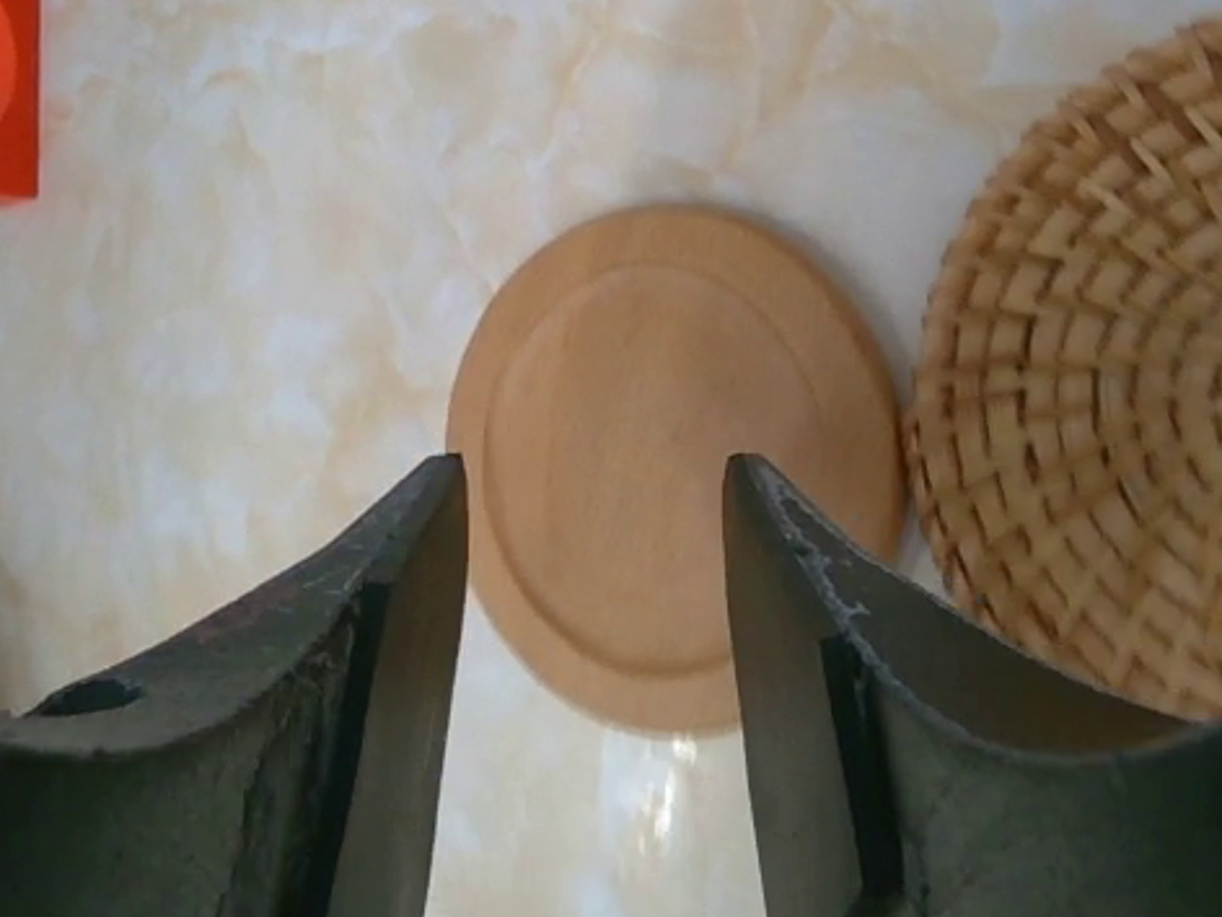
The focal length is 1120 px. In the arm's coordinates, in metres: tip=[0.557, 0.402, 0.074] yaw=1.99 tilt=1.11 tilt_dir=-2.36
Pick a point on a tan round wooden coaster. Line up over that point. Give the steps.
Tan round wooden coaster: at (674, 350)
Spot straight below the gripper: (746, 474)
Error right in the picture ~ -0.014 m
Error up in the picture ~ 0.020 m
Picture right, in the arm's axes = (cos(yaw), sin(yaw)) = (cos(1.99), sin(1.99)) = (-0.407, 0.913)
Picture up, in the arm's axes = (-sin(yaw), cos(yaw)) = (-0.913, -0.407)
Move = error right * picture right + error up * picture up = -0.014 * (-0.407, 0.913) + 0.020 * (-0.913, -0.407) = (-0.013, -0.021) m
Target = tip + move = (0.557, 0.402) + (-0.013, -0.021) = (0.544, 0.381) m
Length of the move = sqrt((-0.013)**2 + (-0.021)**2) = 0.025 m
Already lined up (within 0.02 m)? 0.025 >= 0.02, so no
